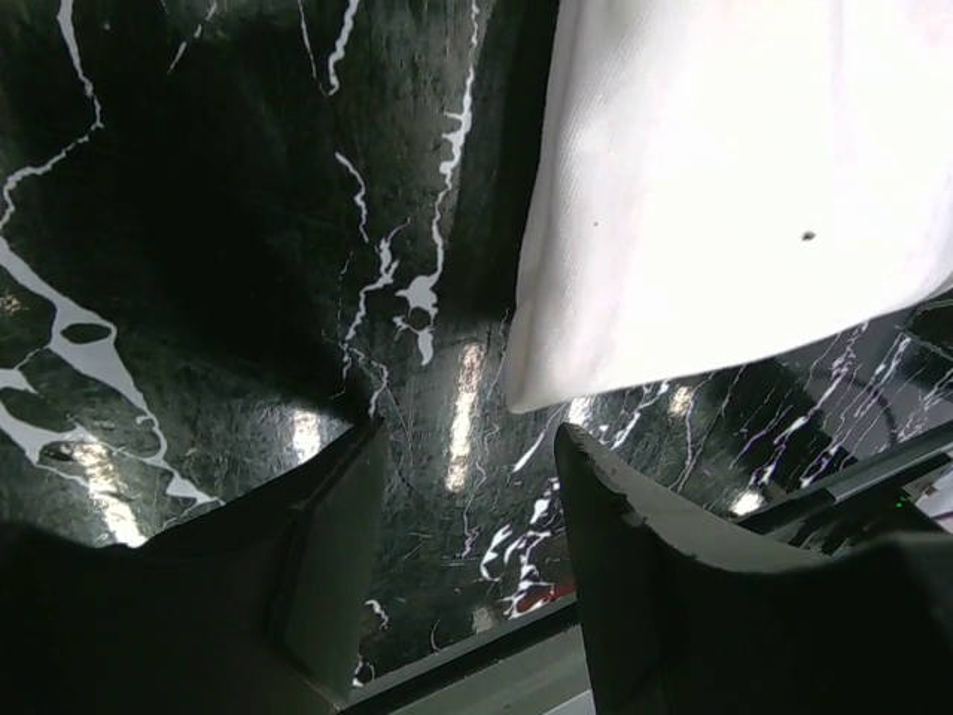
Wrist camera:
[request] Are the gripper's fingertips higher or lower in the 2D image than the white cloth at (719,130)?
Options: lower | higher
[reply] lower
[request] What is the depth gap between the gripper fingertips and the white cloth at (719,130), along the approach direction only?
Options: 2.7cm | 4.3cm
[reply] 2.7cm
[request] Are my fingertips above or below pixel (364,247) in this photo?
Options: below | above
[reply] below
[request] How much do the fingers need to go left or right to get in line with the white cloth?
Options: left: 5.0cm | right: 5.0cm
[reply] right: 5.0cm
